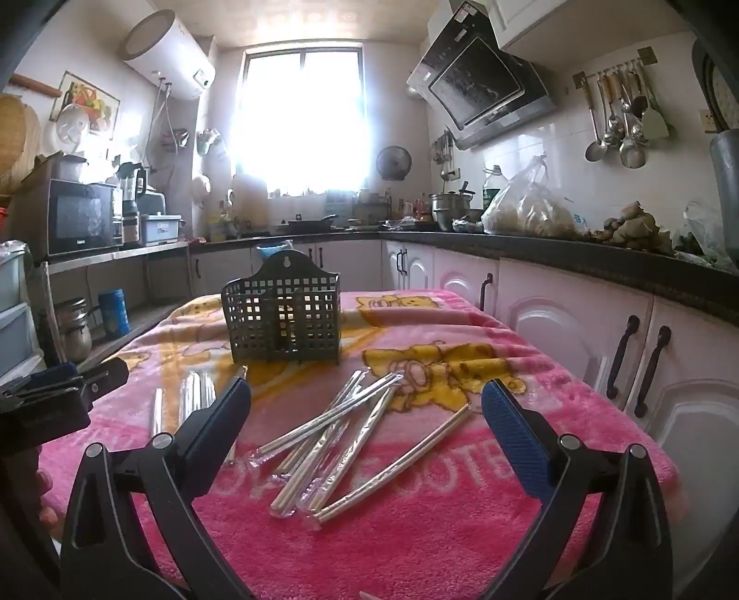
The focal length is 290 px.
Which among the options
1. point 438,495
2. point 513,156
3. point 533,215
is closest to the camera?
point 438,495

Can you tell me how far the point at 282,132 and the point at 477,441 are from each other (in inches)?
101.85

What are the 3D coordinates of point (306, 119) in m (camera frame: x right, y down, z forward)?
(-0.525, -1.609, 2.067)

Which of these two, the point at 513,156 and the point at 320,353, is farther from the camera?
the point at 513,156

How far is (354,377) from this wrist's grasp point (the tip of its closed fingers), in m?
0.245

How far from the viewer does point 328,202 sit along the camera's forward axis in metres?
2.174

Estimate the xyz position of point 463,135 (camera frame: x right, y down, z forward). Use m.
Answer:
(0.585, -1.015, 1.424)

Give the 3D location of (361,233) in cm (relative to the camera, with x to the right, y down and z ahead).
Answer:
(-3.5, -43.3, 172.5)

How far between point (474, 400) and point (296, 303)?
10.41 inches

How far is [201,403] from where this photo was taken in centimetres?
28.9

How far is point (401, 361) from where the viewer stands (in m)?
0.405

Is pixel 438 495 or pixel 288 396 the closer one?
pixel 438 495

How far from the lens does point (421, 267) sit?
111.5 centimetres

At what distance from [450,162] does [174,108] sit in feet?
7.239

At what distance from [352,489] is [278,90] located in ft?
9.360

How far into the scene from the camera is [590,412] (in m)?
0.232

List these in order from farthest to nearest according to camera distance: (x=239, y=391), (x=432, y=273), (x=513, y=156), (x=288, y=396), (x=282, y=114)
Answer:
(x=282, y=114) > (x=513, y=156) > (x=432, y=273) > (x=288, y=396) > (x=239, y=391)

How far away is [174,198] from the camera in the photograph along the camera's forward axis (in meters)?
1.650

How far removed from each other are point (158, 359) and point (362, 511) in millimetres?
437

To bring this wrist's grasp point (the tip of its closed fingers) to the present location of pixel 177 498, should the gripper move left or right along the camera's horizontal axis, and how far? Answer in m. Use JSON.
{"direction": "left", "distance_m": 0.044}

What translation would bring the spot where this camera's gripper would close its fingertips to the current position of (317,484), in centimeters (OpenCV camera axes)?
(-4.1, 10.8, 6.0)

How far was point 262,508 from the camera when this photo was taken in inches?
6.37

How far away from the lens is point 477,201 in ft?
4.670

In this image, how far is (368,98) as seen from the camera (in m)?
2.010

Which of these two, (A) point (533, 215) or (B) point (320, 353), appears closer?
(B) point (320, 353)

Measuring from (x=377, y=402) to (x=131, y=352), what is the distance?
48.7cm

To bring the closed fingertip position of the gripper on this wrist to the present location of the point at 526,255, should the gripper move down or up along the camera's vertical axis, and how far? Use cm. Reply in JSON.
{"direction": "up", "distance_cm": 12.8}
